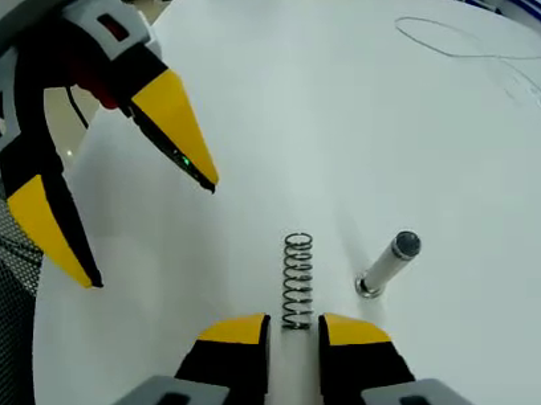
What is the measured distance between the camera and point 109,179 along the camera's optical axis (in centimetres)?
19.3

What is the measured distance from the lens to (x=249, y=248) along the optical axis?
0.160m

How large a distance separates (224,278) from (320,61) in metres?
0.239

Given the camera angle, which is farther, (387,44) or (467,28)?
(467,28)

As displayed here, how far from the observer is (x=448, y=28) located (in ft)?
1.175

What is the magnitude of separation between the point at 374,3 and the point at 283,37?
0.269 metres

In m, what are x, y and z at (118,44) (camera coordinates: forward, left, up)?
(0.092, 0.066, 0.065)

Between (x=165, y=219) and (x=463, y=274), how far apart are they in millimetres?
192

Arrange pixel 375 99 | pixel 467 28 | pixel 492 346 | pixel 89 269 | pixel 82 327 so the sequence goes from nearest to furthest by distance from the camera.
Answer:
1. pixel 89 269
2. pixel 492 346
3. pixel 82 327
4. pixel 375 99
5. pixel 467 28

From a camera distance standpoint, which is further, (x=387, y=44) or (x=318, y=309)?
(x=387, y=44)

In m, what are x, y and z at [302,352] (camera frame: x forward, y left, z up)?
(0.127, -0.015, -0.076)

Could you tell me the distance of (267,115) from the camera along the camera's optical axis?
0.726ft

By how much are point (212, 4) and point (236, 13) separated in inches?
3.48

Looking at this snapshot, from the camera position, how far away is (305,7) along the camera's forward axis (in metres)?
0.376

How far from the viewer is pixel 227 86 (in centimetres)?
24.7

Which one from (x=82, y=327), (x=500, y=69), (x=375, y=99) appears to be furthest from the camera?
(x=500, y=69)

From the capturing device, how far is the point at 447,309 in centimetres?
13.0

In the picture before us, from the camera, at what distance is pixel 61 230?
0.077 metres

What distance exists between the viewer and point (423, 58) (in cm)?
27.9

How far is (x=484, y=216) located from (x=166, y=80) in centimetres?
21.2

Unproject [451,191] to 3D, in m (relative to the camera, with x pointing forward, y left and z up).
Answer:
(0.173, -0.131, 0.006)

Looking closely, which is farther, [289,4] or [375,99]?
[289,4]

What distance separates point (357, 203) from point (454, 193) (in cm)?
7.7
